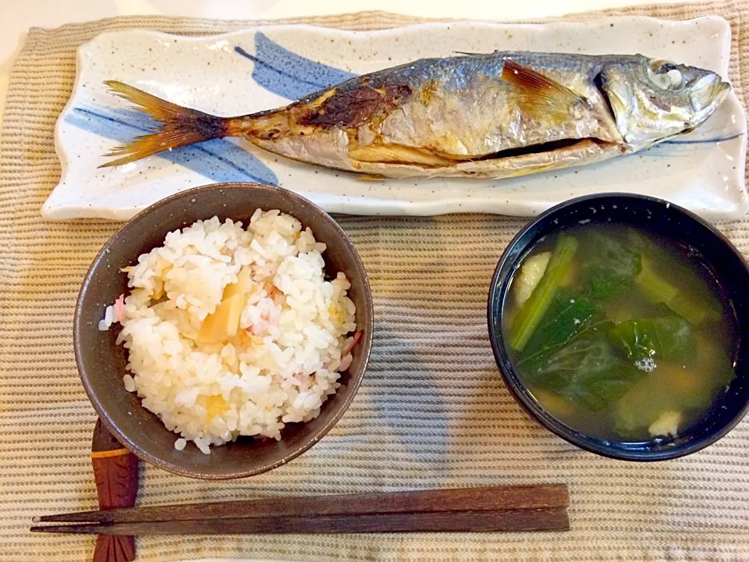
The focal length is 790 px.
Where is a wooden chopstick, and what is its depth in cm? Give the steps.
Pixel: (339, 524)
Edges: (31, 528), (566, 520)
Apparent size = sqrt((566 - 31)^2 + (528 - 520)^2) = 535 px
True size: about 22.3 cm
Depth = focal length * true size / apparent size = 790 * 22.3 / 535 = 32.9 cm
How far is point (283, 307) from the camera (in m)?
0.329
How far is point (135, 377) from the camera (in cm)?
32.9
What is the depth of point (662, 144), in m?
0.395
